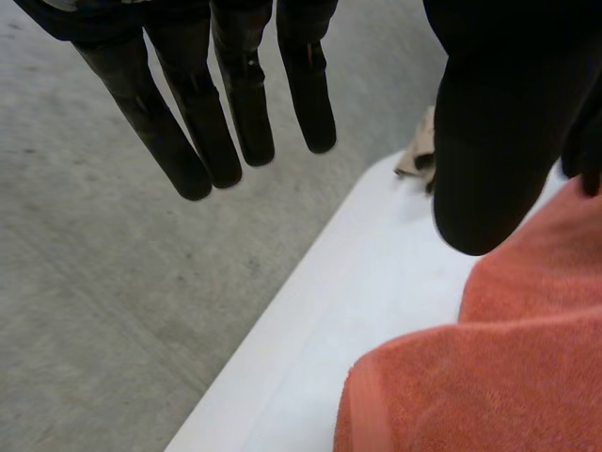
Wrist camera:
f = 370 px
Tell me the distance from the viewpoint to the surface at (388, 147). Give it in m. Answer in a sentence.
The surface at (388, 147) appears at a camera distance of 1.009 metres.
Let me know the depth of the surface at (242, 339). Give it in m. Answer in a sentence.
Along the camera's viewing axis, the surface at (242, 339) is 0.637 metres out.
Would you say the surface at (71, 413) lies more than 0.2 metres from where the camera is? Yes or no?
yes
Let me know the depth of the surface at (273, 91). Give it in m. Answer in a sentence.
The surface at (273, 91) has a depth from the camera of 0.811 metres.
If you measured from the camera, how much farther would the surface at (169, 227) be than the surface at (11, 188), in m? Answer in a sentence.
With the surface at (11, 188) set to zero depth, the surface at (169, 227) sits at 0.123 metres.
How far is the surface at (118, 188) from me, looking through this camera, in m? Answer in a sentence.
The z-distance from the camera to the surface at (118, 188) is 0.559 metres.
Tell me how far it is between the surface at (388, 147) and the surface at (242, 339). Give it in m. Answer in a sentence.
The surface at (242, 339) lies at a distance from the surface at (388, 147) of about 0.651 metres.
